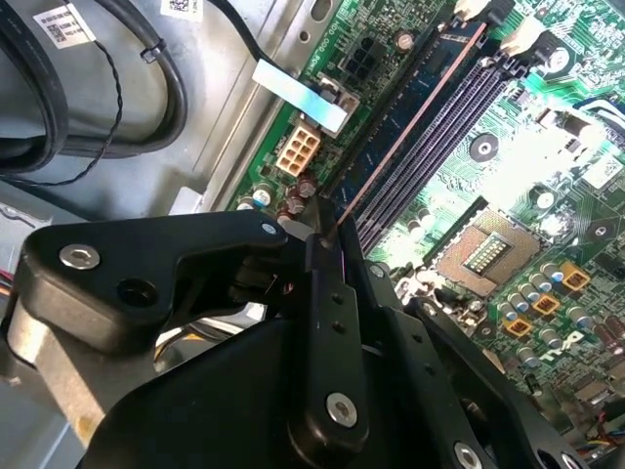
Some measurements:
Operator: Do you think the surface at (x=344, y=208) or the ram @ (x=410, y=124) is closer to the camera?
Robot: the ram @ (x=410, y=124)
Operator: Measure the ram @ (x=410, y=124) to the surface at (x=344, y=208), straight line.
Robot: Best guess: 4.1 cm.
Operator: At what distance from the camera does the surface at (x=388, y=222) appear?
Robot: 17.3 cm, roughly.
